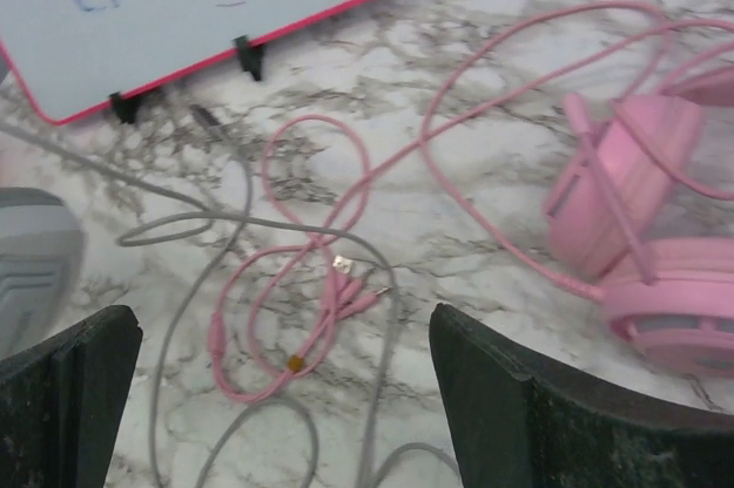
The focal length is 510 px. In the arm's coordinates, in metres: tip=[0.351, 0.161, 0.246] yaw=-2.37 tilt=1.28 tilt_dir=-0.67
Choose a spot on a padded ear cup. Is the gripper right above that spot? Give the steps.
Padded ear cup: at (705, 322)
Where the gripper would land: (424, 395)
Gap right in the image ~ 0.142 m
Gap up in the image ~ 0.015 m
Image right, in the arm's axes = (cos(yaw), sin(yaw)) = (cos(-2.37), sin(-2.37)) = (-0.717, -0.697)
Image up, in the arm's axes = (-sin(yaw), cos(yaw)) = (0.697, -0.717)
Move = gap right * image right + gap up * image up = 0.142 * (-0.717, -0.697) + 0.015 * (0.697, -0.717) = (-0.091, -0.110) m
Goal = tip + move = (0.351, 0.161) + (-0.091, -0.110) = (0.260, 0.051) m
Distance to move = sqrt((-0.091)**2 + (-0.110)**2) = 0.143 m
Lined up (within 0.02 m)? 0.143 >= 0.02, so no
